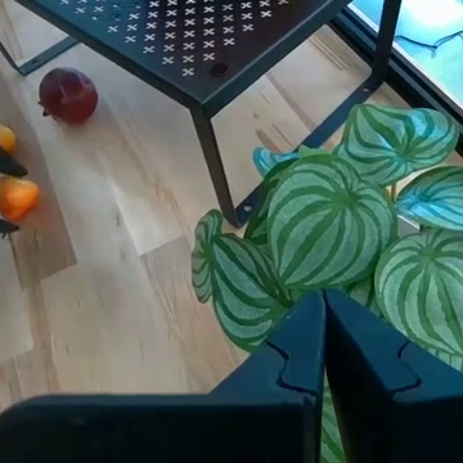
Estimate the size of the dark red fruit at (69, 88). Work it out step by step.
Real size ≈ 4.6 cm
Endpoints: (62, 120), (74, 70)
Size in the image = √((74 − 62)² + (120 − 70)²) = 51 px
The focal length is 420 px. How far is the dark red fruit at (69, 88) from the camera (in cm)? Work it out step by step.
Distance = focal length × real size ÷ size in the image = 420 × 4.6 ÷ 51 = 37.9 cm
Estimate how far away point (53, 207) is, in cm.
35.0
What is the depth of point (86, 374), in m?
0.280
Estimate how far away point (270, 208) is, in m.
0.183
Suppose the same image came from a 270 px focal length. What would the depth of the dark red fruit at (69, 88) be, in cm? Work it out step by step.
Distance = focal length × real size ÷ size in the image = 270 × 4.6 ÷ 51 = 24.4 cm
